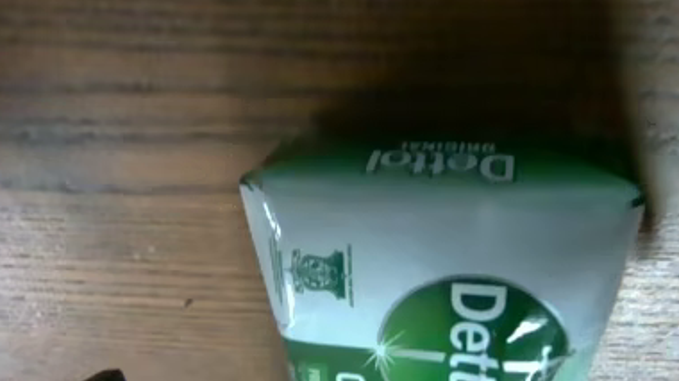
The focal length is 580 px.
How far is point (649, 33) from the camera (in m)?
0.09
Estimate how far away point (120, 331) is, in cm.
12.9
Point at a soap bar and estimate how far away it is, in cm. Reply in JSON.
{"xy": [442, 245], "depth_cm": 7.7}
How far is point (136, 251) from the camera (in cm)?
11.8
